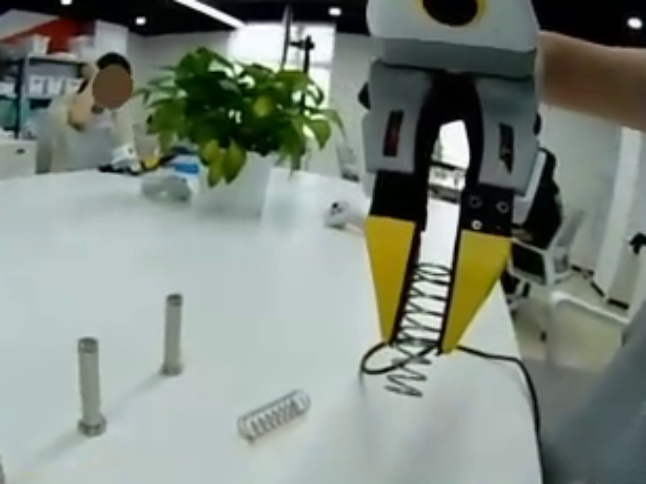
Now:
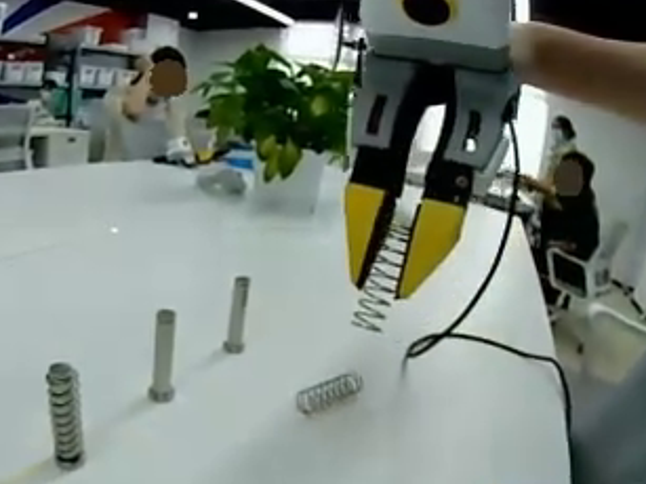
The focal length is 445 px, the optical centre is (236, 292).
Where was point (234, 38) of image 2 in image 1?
[182, 43]
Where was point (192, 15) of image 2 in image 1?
[140, 21]
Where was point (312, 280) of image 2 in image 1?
[259, 289]
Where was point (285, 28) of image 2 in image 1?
[233, 31]
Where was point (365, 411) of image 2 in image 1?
[315, 431]
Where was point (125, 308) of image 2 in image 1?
[65, 329]
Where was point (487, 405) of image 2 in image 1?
[448, 412]
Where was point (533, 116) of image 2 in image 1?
hidden
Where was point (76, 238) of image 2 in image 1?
[16, 256]
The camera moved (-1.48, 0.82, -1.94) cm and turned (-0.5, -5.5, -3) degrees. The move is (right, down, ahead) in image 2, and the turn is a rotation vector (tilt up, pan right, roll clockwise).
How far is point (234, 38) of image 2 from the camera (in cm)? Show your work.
Same point in image 1: (182, 43)
Lens distortion: too large to triangulate
Depth ≈ 600.7 cm
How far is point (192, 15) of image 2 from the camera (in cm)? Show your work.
Same point in image 1: (140, 21)
Lens distortion: too large to triangulate
Depth ≈ 607.4 cm
